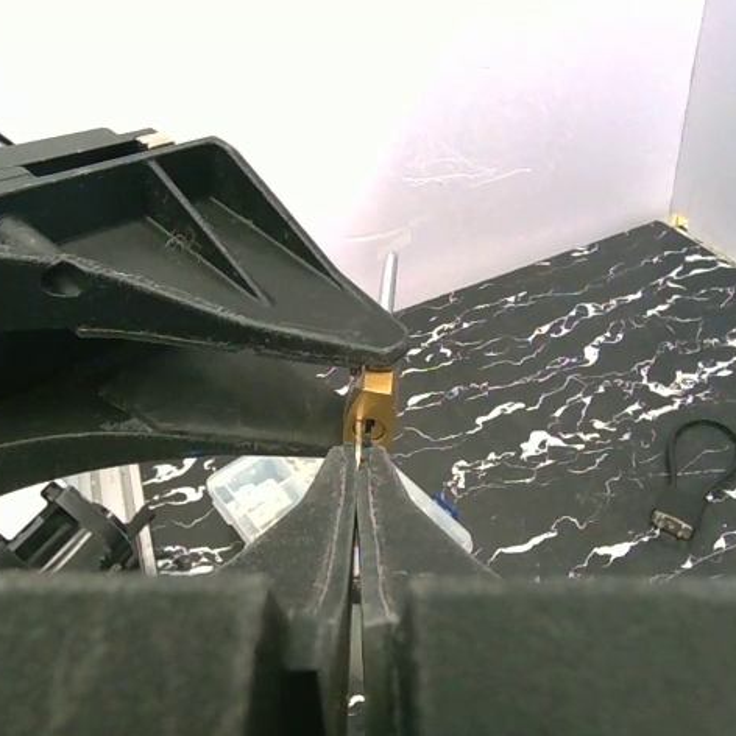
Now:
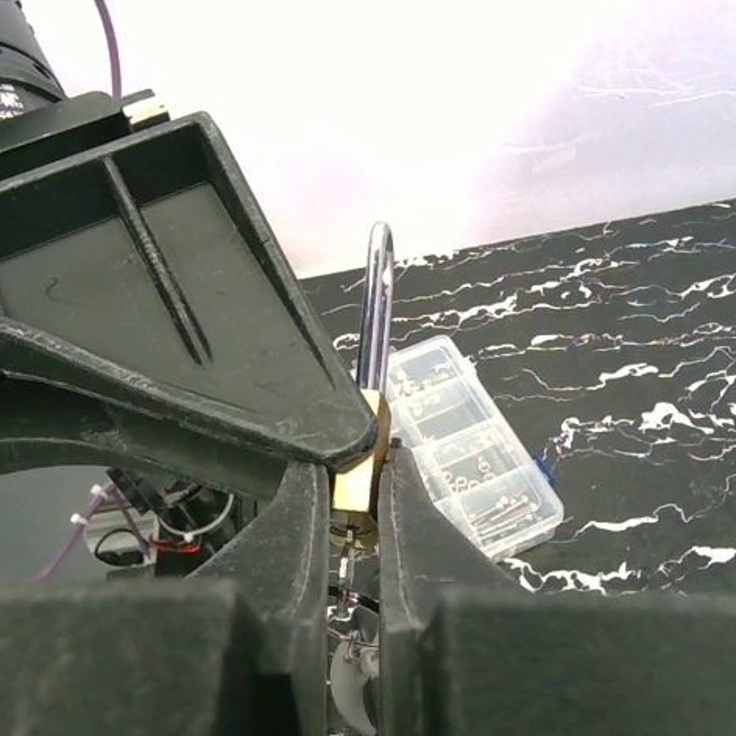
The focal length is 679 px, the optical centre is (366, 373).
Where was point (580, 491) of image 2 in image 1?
[483, 524]
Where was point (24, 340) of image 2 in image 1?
moved
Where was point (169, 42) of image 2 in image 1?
hidden
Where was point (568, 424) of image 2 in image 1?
[457, 468]
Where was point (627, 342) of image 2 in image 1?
[492, 387]
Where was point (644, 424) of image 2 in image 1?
[525, 453]
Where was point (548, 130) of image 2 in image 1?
[383, 218]
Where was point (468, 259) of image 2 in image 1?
hidden
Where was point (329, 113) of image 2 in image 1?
hidden
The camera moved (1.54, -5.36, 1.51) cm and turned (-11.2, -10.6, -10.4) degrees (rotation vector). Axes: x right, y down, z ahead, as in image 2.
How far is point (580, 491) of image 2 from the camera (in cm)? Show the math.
Same point in image 1: (483, 524)
Lens distortion: small
With the camera's turn undone = (483, 524) rotated by (11.2, 10.6, 10.4) degrees = (594, 423)
Parallax in y = 423 - 491 = -68 px
Pixels from centre = 423 - 373 = 50 px
Depth = (focal length * move down - pixels from centre * move ahead) / parallax = (679 * (-5.36) - 50 * 1.51) / (-68) = (-3639.44 - 75.5) / (-68) = -3714.94 / (-68) = 54.6 cm
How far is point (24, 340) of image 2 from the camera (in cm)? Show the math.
Same point in image 1: it moved, so can't triangulate
Depth by eye ~ 12.5 cm
